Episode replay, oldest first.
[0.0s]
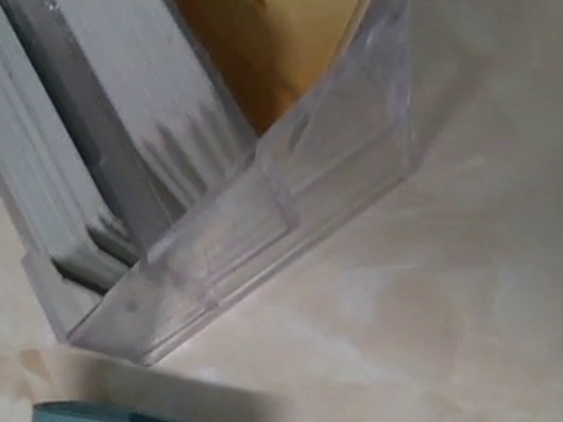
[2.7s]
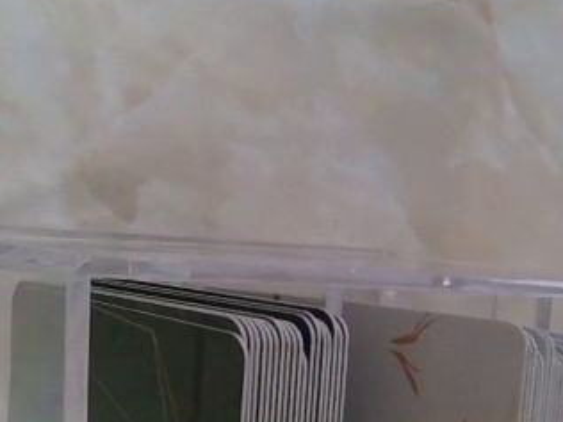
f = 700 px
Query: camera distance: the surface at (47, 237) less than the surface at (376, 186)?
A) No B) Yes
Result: B)
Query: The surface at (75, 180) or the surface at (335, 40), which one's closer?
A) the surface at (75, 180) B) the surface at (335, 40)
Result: A)
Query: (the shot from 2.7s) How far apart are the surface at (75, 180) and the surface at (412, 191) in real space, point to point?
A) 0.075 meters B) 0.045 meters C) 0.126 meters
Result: A)
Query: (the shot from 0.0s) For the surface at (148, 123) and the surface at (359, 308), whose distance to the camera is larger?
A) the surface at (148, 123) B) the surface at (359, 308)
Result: B)
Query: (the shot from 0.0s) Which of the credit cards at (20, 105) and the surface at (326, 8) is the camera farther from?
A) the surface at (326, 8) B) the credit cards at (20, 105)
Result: B)
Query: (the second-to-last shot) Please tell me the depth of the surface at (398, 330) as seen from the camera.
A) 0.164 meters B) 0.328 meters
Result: A)
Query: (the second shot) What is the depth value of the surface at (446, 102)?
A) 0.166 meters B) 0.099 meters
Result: A)
